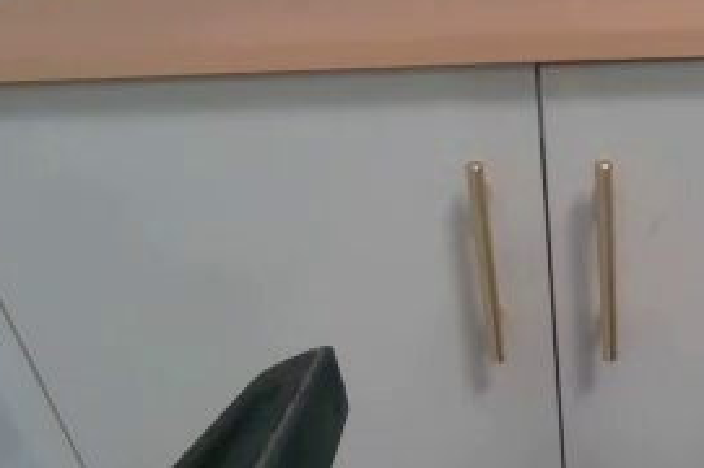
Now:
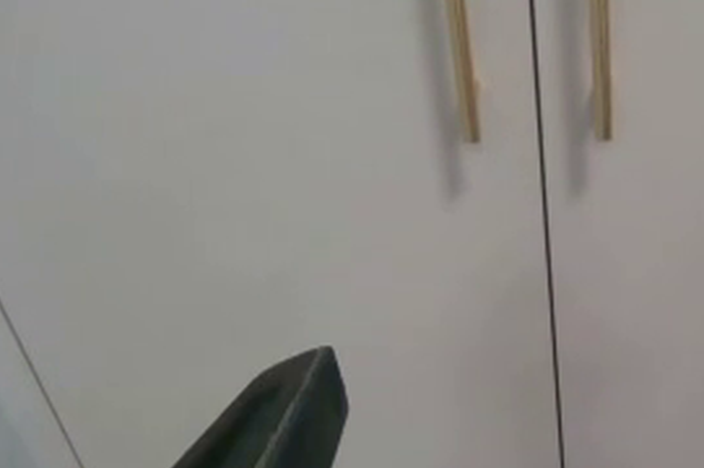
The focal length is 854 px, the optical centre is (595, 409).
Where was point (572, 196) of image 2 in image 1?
[582, 390]
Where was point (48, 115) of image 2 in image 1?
[130, 329]
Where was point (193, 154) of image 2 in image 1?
[255, 359]
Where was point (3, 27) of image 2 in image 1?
[97, 265]
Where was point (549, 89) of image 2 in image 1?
[563, 312]
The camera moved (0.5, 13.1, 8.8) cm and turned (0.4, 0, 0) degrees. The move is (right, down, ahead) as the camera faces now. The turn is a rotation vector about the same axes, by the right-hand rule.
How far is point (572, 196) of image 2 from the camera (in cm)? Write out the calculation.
Match in image 1: (582, 390)
Lens distortion: small
Corrected for the turn = (582, 390) rotated by (-0.4, 0, 0) degrees = (582, 396)
Disparity in y = 396 - 196 = 200 px
Pixels from centre = 396 - 409 = -13 px
Depth = (focal length × move down - pixels from centre × move ahead) / disparity = (854 × 13.1 - (-13) × 8.8) / 200 = (11187.4 - (-114.4)) / 200 = 11301.8 / 200 = 56.5 cm
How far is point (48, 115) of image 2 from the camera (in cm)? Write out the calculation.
Match in image 1: (130, 329)
Lens distortion: too large to triangulate
Depth ≈ 53.1 cm
